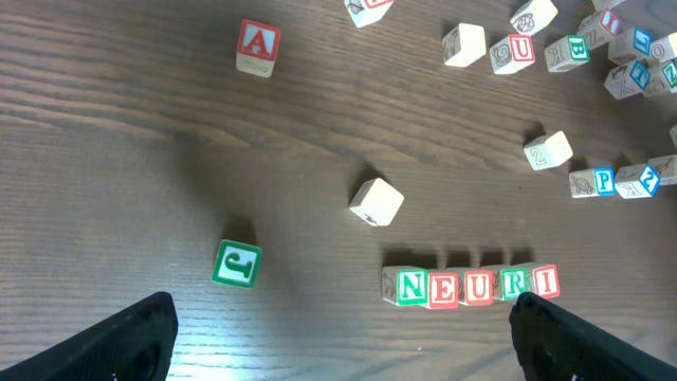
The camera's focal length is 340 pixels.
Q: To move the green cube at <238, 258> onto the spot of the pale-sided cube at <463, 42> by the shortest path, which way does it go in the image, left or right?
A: right
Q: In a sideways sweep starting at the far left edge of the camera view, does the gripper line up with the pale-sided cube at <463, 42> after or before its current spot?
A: after
